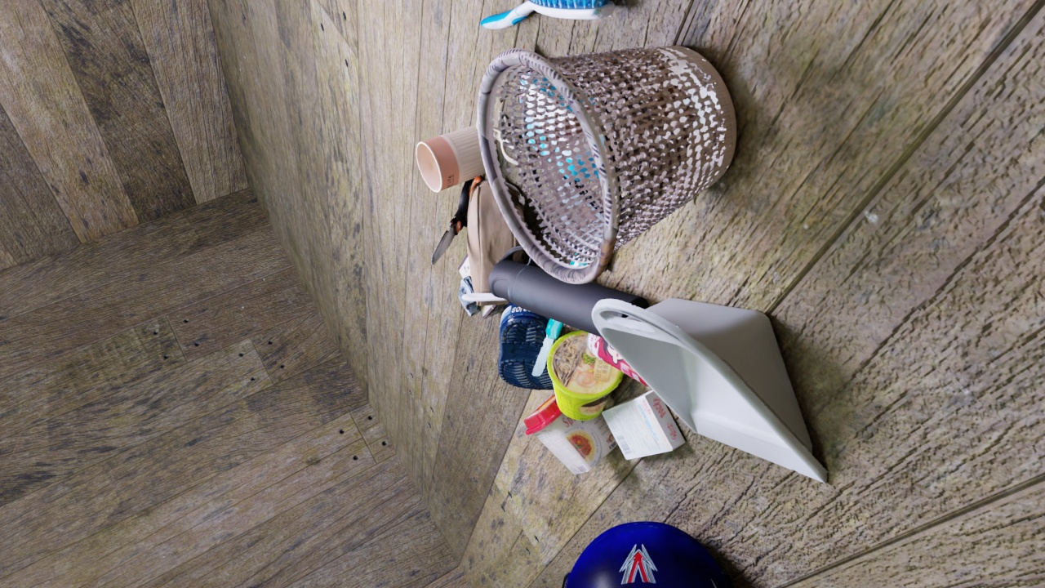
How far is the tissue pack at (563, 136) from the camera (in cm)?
92.2
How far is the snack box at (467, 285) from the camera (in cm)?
137.0
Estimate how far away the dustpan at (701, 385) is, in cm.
85.0
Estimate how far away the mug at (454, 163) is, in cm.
120.8
